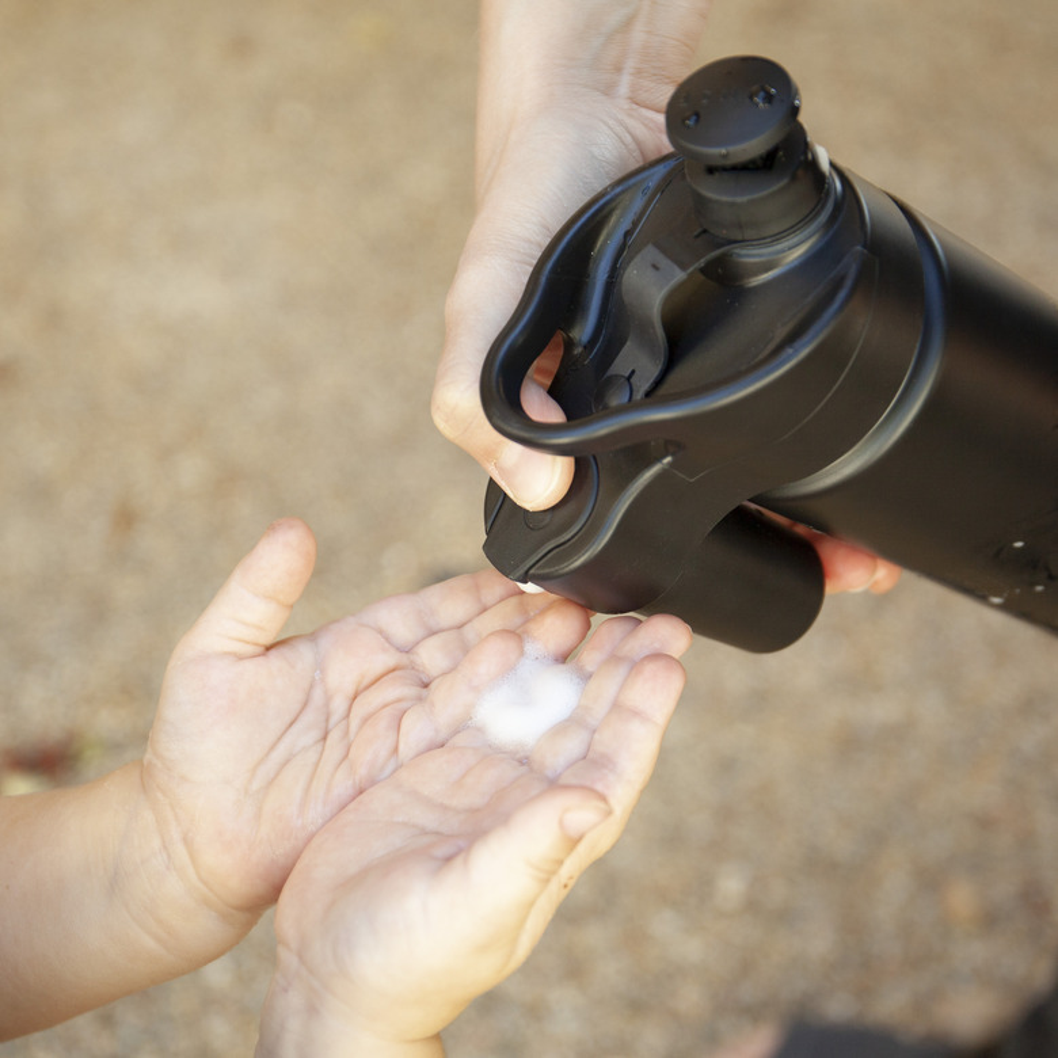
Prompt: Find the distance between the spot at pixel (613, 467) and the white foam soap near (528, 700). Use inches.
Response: 3.0 inches

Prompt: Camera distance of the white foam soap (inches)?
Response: 16.7 inches

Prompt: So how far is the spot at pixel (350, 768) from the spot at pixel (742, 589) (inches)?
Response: 4.2 inches

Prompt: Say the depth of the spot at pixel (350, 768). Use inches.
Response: 16.6 inches

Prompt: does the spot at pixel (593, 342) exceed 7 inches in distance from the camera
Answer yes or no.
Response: yes

